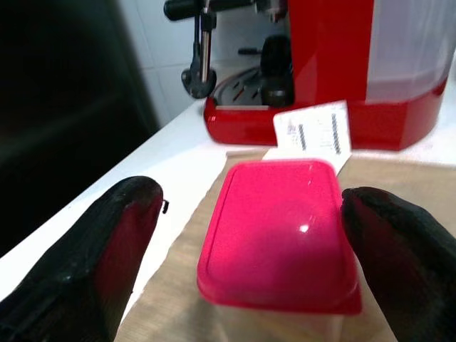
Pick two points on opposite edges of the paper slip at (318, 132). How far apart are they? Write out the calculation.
True size ≈ 7.5 cm
Endpoints: (274, 124), (350, 139)
Size in pixels = √((350 − 274)² + (139 − 124)²) = 77 px
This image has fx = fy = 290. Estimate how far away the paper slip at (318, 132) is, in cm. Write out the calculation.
Depth = focal length × true size / size in pixels = 290 × 7.5 / 77 = 28.2 cm
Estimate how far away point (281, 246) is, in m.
0.119
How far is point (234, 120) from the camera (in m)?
0.322
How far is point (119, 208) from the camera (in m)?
0.073
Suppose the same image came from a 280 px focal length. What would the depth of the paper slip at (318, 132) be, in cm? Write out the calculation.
Depth = focal length × true size / size in pixels = 280 × 7.5 / 77 = 27.3 cm
